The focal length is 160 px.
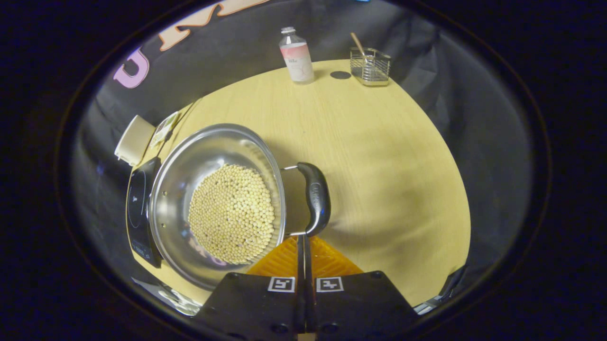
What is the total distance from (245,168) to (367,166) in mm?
193

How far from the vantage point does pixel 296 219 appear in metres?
0.201

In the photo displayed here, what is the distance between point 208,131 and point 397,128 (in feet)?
1.078

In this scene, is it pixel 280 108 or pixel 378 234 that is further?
pixel 280 108

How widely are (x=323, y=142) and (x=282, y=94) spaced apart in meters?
0.195

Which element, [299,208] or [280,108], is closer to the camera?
[299,208]

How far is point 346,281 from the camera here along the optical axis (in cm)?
6.1

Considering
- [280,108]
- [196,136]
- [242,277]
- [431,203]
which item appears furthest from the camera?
[280,108]

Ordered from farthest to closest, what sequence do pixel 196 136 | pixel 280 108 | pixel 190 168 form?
pixel 280 108 → pixel 190 168 → pixel 196 136

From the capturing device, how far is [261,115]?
0.298 metres

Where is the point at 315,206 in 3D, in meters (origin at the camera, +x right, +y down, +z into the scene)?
(0.011, 0.033, 0.132)

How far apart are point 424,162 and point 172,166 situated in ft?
1.479

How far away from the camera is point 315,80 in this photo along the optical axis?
0.326 metres

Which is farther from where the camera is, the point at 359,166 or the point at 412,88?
the point at 412,88

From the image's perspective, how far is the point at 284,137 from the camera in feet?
0.853

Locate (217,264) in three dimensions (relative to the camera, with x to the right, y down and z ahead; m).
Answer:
(-0.145, 0.172, 0.183)

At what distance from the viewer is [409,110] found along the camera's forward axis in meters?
0.242

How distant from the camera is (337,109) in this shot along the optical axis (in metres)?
0.269

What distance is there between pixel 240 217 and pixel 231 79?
51.5 cm

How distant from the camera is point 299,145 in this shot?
24.9 cm

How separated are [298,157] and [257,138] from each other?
83 mm

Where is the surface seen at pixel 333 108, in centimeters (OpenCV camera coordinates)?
(5.9, -14.9, 27.2)

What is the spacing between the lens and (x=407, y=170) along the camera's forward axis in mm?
199
